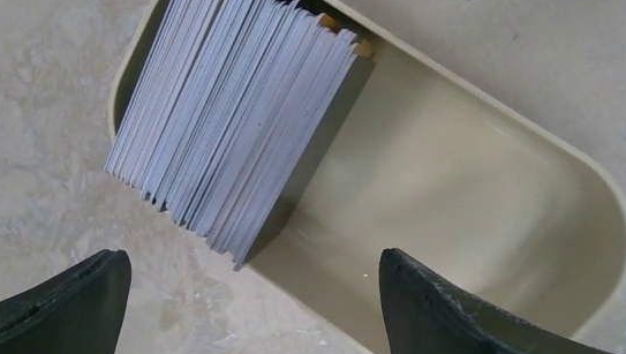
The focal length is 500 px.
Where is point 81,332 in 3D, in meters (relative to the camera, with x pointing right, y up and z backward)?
(-0.052, -0.035, -0.107)

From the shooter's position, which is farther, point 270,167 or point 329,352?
point 329,352

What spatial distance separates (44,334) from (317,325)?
162 millimetres

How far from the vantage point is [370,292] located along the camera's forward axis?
0.747 ft

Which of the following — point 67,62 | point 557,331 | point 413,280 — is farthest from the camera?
point 67,62

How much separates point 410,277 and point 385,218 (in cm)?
10.0

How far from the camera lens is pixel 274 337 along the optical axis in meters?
0.24

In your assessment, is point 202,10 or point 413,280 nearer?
point 413,280

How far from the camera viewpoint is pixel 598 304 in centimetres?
16.9

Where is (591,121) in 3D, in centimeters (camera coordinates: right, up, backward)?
(10.6, 2.1, -19.7)

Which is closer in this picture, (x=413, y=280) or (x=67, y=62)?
(x=413, y=280)

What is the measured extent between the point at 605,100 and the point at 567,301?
0.08 meters

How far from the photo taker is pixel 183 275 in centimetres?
24.7

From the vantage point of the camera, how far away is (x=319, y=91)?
0.508ft

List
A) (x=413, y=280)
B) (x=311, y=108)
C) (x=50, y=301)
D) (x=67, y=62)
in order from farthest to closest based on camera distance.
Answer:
(x=67, y=62) → (x=311, y=108) → (x=413, y=280) → (x=50, y=301)

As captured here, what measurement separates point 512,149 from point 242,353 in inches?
6.27

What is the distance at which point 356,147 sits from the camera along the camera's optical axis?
0.695 feet

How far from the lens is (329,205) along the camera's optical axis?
220 millimetres

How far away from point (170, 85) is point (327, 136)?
0.204 feet

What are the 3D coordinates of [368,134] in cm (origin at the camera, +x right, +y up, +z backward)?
(2.3, 1.8, -21.0)

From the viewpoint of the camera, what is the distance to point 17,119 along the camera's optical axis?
0.25 m

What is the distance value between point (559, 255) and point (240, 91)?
146mm

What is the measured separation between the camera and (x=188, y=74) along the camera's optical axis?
0.16 m
